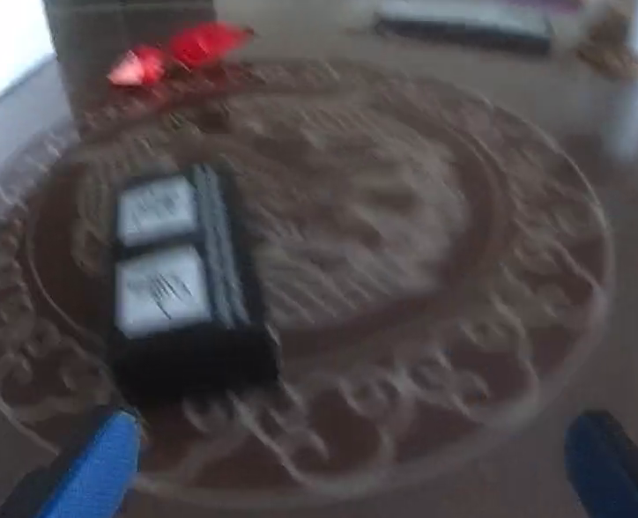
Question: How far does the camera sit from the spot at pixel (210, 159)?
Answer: Approx. 30.9 centimeters

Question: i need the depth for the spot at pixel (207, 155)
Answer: Approx. 31.2 centimeters

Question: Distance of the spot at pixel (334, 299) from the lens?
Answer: Approx. 22.6 centimeters

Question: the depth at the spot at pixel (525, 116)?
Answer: Approx. 33.3 centimeters

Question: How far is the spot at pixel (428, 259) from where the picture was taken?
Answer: Approx. 24.1 centimeters

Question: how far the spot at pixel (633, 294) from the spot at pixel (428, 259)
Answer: Approx. 9.7 centimeters

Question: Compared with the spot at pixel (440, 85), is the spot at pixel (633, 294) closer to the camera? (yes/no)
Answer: Yes

